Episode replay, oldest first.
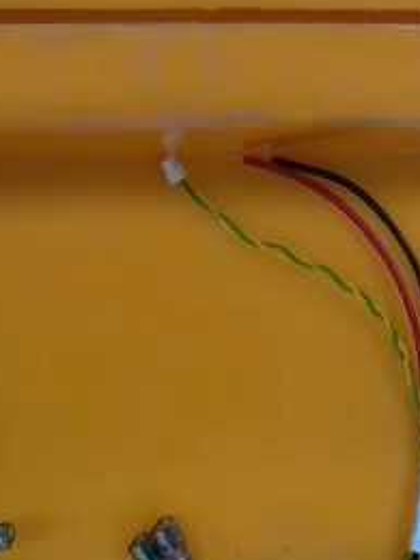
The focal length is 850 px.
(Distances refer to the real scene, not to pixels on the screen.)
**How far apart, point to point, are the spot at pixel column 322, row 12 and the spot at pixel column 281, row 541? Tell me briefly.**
About 138 mm, straight-line.

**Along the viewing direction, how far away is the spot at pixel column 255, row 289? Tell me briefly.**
Roughly 215 mm from the viewpoint.

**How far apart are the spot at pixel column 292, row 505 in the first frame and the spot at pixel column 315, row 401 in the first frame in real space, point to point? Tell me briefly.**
It comes to 29 mm.

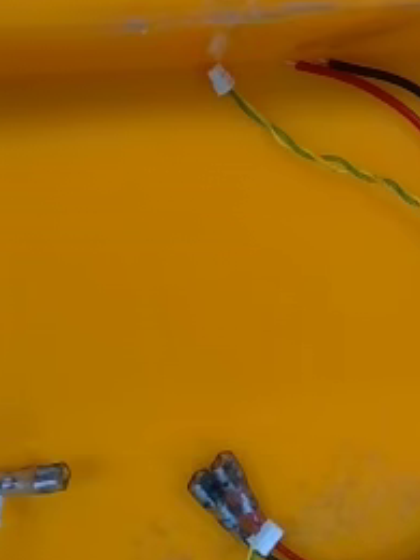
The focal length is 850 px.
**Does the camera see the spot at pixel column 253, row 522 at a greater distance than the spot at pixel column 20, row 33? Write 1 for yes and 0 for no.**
1

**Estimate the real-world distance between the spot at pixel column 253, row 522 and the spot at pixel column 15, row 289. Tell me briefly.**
It's about 83 mm.

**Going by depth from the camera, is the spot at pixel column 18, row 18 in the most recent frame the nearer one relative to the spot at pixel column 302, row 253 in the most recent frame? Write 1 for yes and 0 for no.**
1

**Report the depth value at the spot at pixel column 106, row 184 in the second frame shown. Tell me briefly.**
Depth: 201 mm.

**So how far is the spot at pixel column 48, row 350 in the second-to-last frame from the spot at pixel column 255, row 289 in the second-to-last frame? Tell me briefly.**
roughly 54 mm

